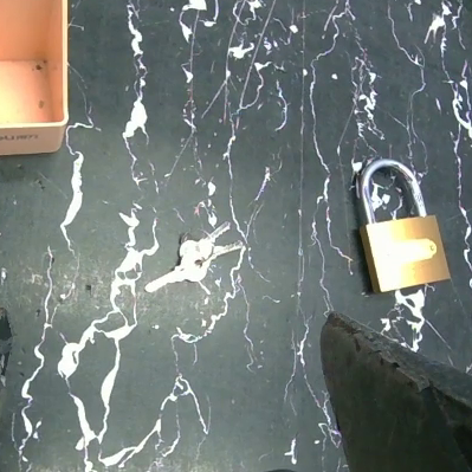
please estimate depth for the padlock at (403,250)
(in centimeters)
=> Looks like 37.4 centimeters.
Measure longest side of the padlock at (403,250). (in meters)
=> 0.098 meters or so.
